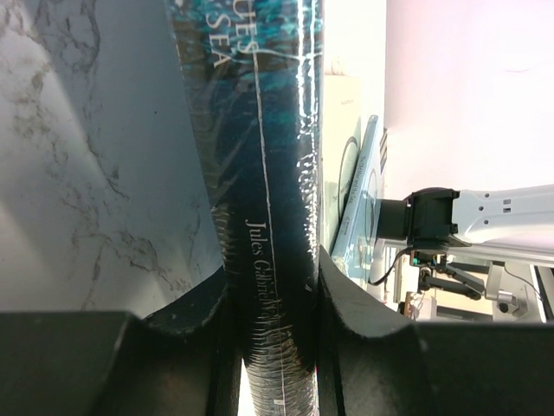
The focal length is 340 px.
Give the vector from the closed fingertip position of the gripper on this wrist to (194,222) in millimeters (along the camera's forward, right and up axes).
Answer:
(2, -37, 13)

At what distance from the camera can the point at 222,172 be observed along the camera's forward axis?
7.1 cm

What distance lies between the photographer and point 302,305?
0.10 meters

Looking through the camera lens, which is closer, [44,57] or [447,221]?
[44,57]

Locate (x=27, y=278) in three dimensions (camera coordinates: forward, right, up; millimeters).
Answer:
(88, -67, -18)

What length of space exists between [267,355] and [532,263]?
0.88m

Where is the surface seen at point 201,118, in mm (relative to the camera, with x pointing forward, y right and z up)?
(66, -16, 18)

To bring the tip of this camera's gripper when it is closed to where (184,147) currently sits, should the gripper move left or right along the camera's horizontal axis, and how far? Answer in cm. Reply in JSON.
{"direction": "left", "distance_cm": 3.9}

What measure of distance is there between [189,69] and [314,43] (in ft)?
0.07

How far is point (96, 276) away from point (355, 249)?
0.805ft

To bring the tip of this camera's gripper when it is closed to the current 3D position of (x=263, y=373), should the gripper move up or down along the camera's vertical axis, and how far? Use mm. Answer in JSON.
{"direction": "down", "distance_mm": 36}

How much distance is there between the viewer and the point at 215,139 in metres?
0.07

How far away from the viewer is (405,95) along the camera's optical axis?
71.4 cm

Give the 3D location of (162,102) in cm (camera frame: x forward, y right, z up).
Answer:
(12.7, -4.5, 4.0)

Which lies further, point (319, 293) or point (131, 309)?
point (131, 309)

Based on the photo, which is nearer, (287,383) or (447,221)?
(287,383)

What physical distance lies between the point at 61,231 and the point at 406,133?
2.513 ft

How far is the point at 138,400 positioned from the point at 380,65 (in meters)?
0.66

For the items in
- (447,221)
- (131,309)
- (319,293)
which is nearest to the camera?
(319,293)

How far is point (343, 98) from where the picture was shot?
301 mm

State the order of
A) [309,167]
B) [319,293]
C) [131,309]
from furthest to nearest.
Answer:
[131,309] > [319,293] > [309,167]

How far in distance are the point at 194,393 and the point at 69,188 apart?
6.9cm

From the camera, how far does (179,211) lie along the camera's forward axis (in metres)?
0.14

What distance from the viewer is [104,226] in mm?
108

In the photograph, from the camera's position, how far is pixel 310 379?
11.7 cm

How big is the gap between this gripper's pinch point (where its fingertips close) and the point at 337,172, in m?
0.16

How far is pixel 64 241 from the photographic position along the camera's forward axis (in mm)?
96
